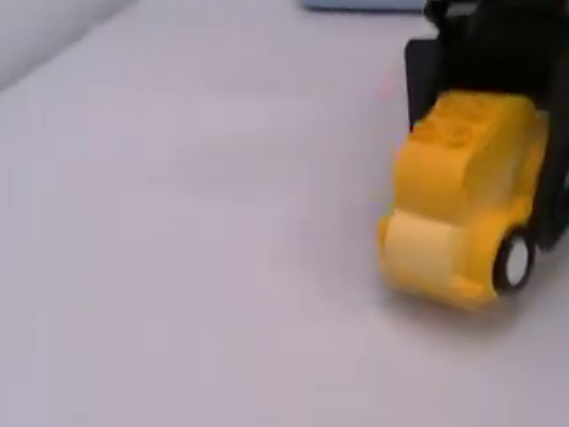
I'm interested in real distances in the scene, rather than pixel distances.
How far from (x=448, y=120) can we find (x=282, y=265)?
107mm

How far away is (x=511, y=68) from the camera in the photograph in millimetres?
275

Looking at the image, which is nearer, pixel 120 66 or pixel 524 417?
pixel 524 417

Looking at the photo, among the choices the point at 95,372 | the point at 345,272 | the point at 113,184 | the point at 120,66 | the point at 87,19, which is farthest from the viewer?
the point at 87,19

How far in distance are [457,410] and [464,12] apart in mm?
166

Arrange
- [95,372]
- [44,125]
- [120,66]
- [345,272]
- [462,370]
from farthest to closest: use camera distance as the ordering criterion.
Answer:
[120,66], [44,125], [345,272], [95,372], [462,370]

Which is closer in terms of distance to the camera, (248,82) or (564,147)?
(564,147)

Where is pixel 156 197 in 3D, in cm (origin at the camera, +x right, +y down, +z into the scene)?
(-7.1, -0.8, 38.9)

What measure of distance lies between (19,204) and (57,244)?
57 mm

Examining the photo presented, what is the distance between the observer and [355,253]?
0.321m

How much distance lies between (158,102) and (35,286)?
0.622 feet

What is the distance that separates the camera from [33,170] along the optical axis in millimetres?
440

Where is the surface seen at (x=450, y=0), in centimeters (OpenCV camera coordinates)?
(7.1, -9.1, 28.8)

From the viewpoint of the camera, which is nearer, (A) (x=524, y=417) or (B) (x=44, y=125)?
(A) (x=524, y=417)

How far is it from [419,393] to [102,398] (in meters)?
0.126

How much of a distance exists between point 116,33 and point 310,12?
17.3 cm

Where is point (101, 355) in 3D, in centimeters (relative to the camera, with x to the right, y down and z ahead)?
(-7.8, 6.1, 29.5)

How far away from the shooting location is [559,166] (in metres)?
0.249

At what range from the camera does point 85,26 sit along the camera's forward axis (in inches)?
26.06

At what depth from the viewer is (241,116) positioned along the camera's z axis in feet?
1.487

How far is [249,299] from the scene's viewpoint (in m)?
0.307

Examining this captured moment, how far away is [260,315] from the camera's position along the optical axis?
29.8cm

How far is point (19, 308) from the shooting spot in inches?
13.01
